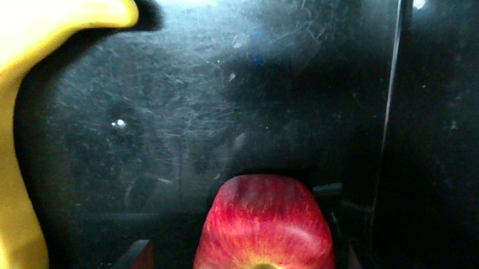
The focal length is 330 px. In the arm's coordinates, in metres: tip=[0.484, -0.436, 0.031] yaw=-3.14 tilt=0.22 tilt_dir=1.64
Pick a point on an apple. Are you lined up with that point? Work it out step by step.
Apple: pixel (265, 264)
Where the gripper would land: (251, 246)
Error right in the image ~ 0.007 m
Error up in the image ~ 0.010 m, ignoring height (the point only appears below the landing spot because of the viewpoint)
Image right, in the arm's axes = (cos(yaw), sin(yaw)) = (cos(-3.14), sin(-3.14)) = (-1.000, -0.002)
Image up, in the arm's axes = (-sin(yaw), cos(yaw)) = (0.002, -1.000)
Move = error right * image right + error up * image up = 0.007 * (-1.000, -0.002) + 0.010 * (0.002, -1.000) = (-0.007, -0.010) m
Goal = tip + move = (0.484, -0.436) + (-0.007, -0.010) = (0.477, -0.446) m
Length of the move = sqrt((-0.007)**2 + (-0.010)**2) = 0.012 m
Lined up (within 0.02 m)? 0.012 < 0.02, so yes
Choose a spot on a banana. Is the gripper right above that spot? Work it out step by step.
Banana: pixel (44, 9)
Where the gripper would land: (251, 246)
Error right in the image ~ -0.083 m
Error up in the image ~ 0.115 m
Image right, in the arm's axes = (cos(yaw), sin(yaw)) = (cos(-3.14), sin(-3.14)) = (-1.000, -0.002)
Image up, in the arm's axes = (-sin(yaw), cos(yaw)) = (0.002, -1.000)
Move = error right * image right + error up * image up = -0.083 * (-1.000, -0.002) + 0.115 * (0.002, -1.000) = (0.083, -0.115) m
Goal = tip + move = (0.484, -0.436) + (0.083, -0.115) = (0.567, -0.551) m
Length of the move = sqrt(0.083**2 + (-0.115)**2) = 0.142 m
Lined up (within 0.02 m)? 0.142 >= 0.02, so no
